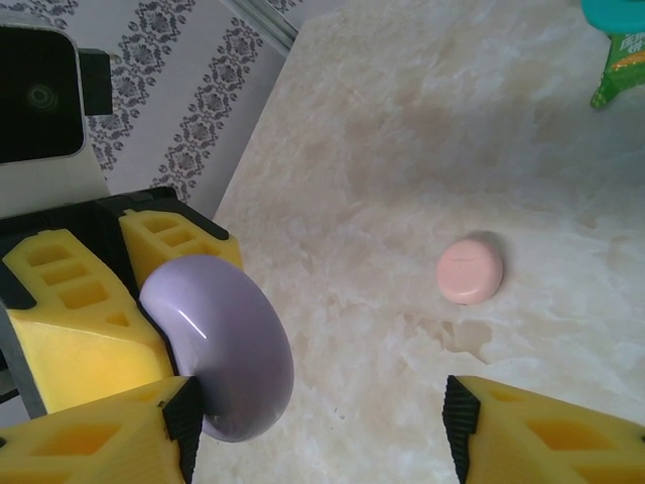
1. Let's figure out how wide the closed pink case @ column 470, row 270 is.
~0.049 m
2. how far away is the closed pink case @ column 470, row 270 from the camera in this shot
~0.279 m
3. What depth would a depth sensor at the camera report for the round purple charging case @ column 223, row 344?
~0.086 m
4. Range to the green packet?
~0.259 m
